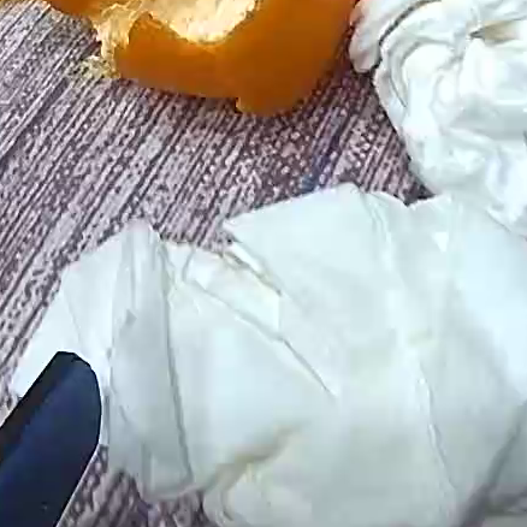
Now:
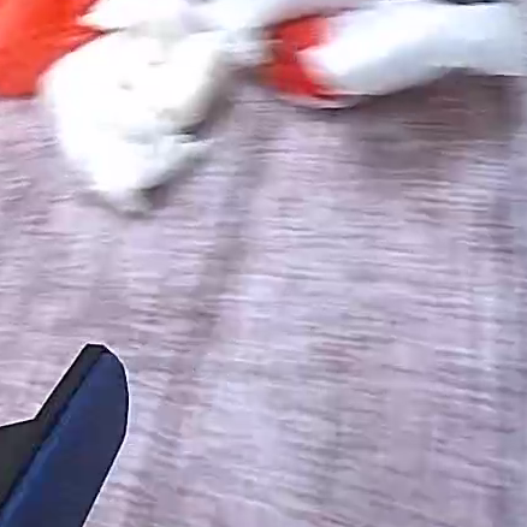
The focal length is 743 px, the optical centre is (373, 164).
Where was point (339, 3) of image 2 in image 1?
out of view
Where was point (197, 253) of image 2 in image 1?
out of view
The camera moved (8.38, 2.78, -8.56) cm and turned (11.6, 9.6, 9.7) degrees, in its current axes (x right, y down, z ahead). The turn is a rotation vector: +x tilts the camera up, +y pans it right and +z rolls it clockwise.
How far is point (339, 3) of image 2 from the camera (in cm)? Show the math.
Match in image 1: out of view, so can't triangulate
Depth ≈ 24.2 cm
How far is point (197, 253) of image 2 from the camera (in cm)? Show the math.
Match in image 1: out of view, so can't triangulate
Depth ≈ 21.1 cm
